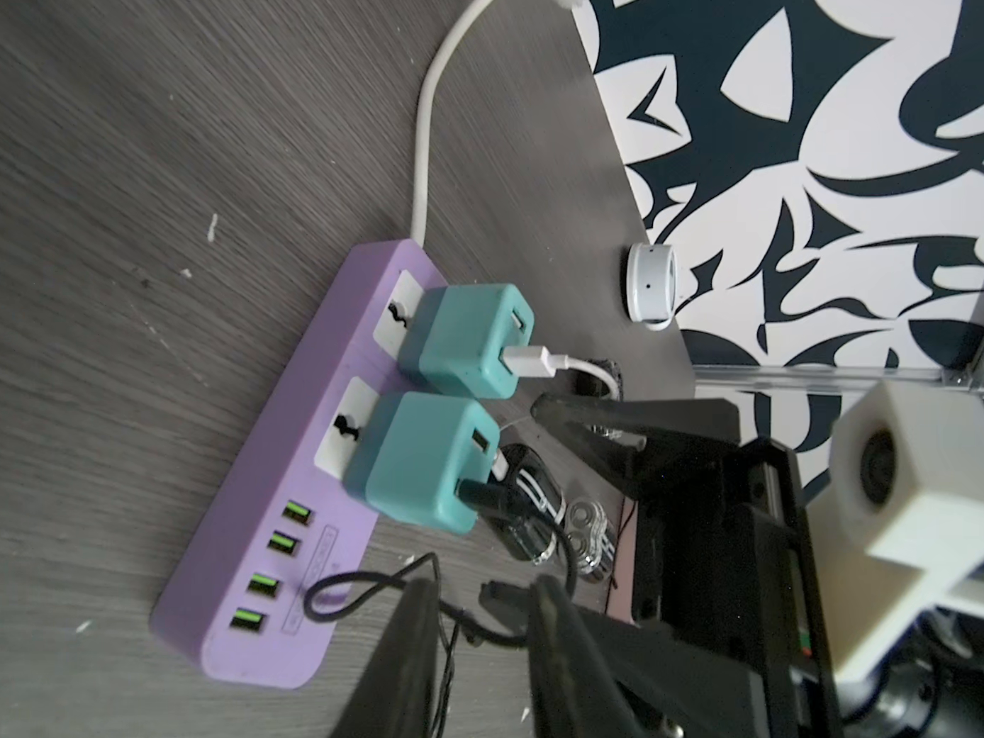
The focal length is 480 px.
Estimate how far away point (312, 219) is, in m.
0.20
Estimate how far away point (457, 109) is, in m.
0.29
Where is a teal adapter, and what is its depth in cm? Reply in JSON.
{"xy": [427, 438], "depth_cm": 16.6}
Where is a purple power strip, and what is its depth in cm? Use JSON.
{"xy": [271, 651], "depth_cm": 14.9}
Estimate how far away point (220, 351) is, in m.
0.17
